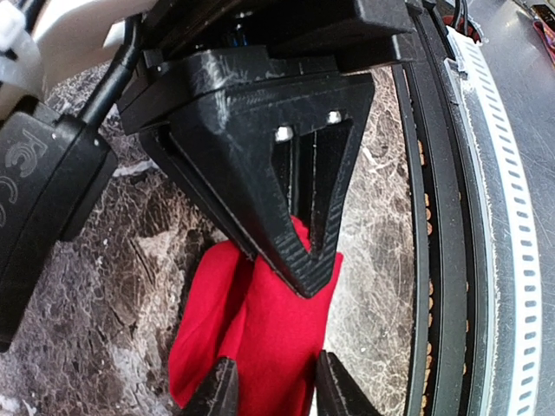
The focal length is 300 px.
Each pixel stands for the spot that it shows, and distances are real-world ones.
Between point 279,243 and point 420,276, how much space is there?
9.6cm

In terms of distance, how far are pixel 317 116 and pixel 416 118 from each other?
13.7 cm

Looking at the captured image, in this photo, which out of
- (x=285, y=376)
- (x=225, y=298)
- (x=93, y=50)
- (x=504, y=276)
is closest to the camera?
(x=93, y=50)

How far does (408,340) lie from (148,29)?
161 millimetres

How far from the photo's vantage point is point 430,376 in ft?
0.41

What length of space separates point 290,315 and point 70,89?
0.17 meters

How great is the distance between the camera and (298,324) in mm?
98

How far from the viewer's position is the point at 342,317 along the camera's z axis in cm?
12.6

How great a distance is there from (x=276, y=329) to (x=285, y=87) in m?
0.07

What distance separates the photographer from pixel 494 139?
0.602ft

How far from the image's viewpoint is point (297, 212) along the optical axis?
0.342 ft

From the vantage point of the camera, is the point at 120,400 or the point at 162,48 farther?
the point at 120,400

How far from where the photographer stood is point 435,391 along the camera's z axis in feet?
0.40

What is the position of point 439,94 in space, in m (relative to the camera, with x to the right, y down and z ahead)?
(0.127, -0.086, 0.189)

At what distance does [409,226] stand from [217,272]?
4.01 inches

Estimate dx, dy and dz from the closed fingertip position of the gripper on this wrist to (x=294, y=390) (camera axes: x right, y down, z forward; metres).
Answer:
(0.006, 0.011, 0.000)

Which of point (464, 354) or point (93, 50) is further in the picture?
point (464, 354)

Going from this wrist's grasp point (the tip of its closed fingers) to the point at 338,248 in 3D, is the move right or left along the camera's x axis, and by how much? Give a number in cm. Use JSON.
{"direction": "right", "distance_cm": 2.9}

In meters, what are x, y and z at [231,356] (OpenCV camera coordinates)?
(-0.014, 0.052, 0.096)

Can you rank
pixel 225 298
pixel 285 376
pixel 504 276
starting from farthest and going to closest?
pixel 504 276 > pixel 225 298 > pixel 285 376

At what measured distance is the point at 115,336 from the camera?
106 millimetres

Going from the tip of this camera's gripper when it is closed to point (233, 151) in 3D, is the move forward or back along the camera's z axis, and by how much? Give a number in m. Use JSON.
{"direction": "back", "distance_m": 0.029}

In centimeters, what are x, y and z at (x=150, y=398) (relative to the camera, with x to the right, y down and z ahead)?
(-5.0, 7.9, 10.0)

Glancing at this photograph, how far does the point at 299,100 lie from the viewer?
0.231 ft

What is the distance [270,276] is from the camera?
100mm

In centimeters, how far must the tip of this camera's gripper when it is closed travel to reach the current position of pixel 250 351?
1.0

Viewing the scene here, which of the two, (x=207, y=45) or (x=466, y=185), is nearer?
(x=207, y=45)
